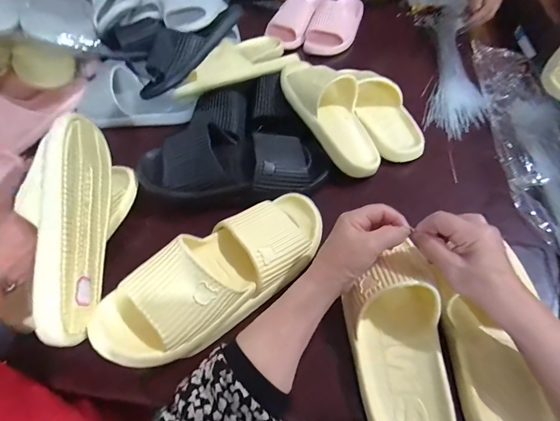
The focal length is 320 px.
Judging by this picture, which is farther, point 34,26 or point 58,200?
point 34,26

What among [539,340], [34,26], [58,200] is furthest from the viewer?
[34,26]

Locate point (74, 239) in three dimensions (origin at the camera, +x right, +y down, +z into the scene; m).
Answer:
(-0.214, 0.030, 0.336)

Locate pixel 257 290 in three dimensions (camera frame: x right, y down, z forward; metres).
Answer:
(-0.027, 0.097, 0.390)

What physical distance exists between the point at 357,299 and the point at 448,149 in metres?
0.343

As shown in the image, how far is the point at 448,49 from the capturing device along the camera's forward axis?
0.682 m

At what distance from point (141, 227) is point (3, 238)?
0.638 ft

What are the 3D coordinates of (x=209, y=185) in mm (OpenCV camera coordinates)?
(-104, -37, 480)

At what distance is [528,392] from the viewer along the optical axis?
0.317 metres

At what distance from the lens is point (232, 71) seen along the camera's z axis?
1.890 ft

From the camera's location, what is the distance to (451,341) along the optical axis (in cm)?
35.5

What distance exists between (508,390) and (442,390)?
0.070 meters

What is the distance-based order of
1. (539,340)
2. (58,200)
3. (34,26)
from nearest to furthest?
(539,340) < (58,200) < (34,26)

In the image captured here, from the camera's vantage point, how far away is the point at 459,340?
35.6 cm

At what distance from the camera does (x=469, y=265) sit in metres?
0.304

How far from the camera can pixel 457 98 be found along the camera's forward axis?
613 mm

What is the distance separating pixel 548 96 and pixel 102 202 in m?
0.690

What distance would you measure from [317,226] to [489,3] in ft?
1.822

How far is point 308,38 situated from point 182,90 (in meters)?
0.377

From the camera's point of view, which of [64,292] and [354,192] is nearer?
[64,292]

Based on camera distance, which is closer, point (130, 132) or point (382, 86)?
point (382, 86)

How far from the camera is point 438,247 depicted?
0.324 metres

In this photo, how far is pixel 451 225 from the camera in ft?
1.067
